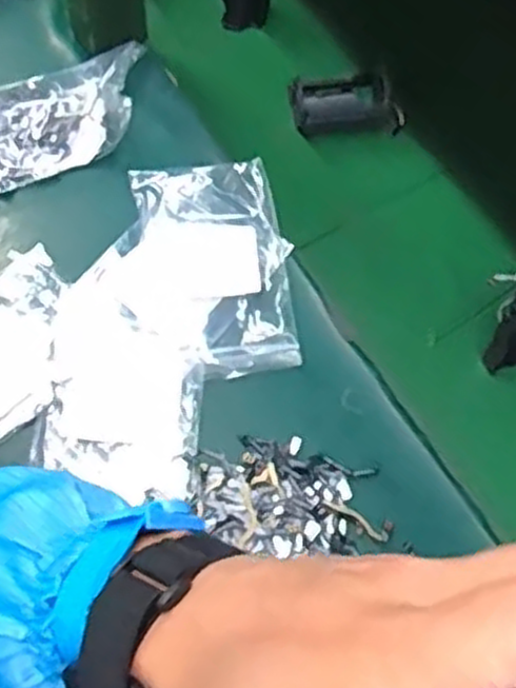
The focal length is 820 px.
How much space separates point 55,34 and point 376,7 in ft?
0.88

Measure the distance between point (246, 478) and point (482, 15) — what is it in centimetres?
46.2

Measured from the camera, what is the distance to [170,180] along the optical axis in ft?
1.80

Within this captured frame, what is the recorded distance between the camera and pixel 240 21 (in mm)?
645

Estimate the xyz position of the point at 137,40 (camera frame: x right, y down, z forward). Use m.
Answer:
(-0.088, -0.222, 0.588)

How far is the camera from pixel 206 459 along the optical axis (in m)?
0.49

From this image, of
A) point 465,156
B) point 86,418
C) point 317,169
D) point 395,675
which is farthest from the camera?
point 465,156

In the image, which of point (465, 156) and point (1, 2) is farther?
point (465, 156)

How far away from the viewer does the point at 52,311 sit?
1.716 feet

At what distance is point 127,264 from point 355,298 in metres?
0.15

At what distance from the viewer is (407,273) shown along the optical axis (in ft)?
1.82

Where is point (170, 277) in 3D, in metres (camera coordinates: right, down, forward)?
(-0.057, -0.043, 0.533)

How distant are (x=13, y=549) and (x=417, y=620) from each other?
0.15 metres

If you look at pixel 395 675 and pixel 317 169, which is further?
pixel 317 169

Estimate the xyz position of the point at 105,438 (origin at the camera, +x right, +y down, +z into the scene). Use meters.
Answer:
(-0.092, 0.057, 0.496)

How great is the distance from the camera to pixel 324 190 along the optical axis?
22.69 inches

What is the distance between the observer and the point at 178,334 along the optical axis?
0.51 meters

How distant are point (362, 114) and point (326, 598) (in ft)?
1.42

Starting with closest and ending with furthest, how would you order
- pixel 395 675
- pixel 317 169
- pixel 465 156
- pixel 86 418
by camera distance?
1. pixel 395 675
2. pixel 86 418
3. pixel 317 169
4. pixel 465 156

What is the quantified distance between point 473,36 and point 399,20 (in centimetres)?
6.7

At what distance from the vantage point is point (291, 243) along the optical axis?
21.67 inches

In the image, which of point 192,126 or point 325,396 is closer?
point 325,396

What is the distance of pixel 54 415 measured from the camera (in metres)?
0.50
